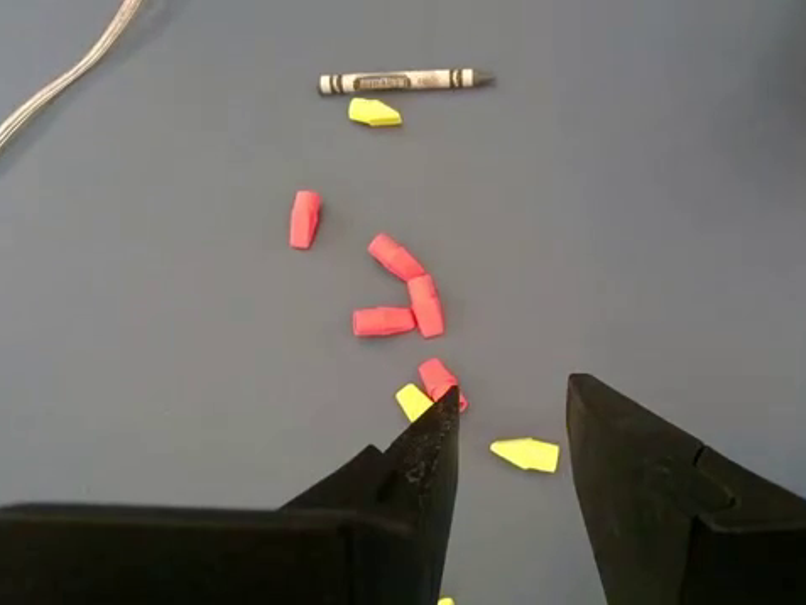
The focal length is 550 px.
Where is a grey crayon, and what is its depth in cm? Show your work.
Location: (406, 81)
Opposite edges: (318, 85), (492, 77)
Span in the image = sqrt((492 - 318)**2 + (85 - 77)**2) = 174 px
True span ~ 8.9 cm
Depth = focal length * true span / span in the image = 550 * 8.9 / 174 = 28.1 cm
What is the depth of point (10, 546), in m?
0.036
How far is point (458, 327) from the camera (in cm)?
23.2
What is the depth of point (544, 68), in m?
0.282
